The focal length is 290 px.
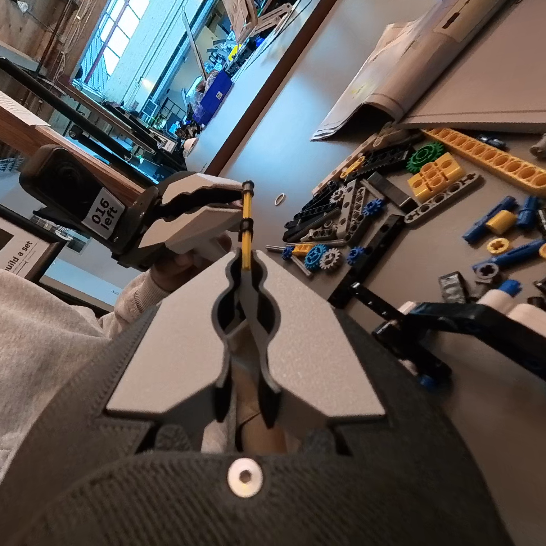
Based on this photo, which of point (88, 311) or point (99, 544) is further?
point (88, 311)

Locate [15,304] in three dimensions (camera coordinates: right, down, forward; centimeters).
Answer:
(-25.9, 3.2, 26.6)

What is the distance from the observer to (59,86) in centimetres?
467.4

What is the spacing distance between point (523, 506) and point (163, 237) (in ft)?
0.703

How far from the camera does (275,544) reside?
0.042m

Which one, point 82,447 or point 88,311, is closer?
point 82,447

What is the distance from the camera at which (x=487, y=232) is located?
142 millimetres

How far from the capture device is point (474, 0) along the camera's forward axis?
0.200 m

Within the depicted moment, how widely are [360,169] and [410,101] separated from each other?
52 millimetres

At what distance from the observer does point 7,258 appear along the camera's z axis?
0.553 meters

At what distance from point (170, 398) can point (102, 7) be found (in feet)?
22.302

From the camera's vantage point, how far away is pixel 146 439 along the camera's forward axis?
0.186 feet

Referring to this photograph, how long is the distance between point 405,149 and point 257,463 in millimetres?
214

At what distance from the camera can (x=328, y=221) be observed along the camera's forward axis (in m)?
0.231

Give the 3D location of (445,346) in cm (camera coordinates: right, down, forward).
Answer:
(7.1, 3.1, 12.9)

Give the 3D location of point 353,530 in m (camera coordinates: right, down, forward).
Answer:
(0.012, 0.039, 0.045)

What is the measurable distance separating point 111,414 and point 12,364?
0.229 m

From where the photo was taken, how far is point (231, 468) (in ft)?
0.165

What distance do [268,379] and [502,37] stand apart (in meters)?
0.246

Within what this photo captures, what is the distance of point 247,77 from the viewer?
47.36 inches
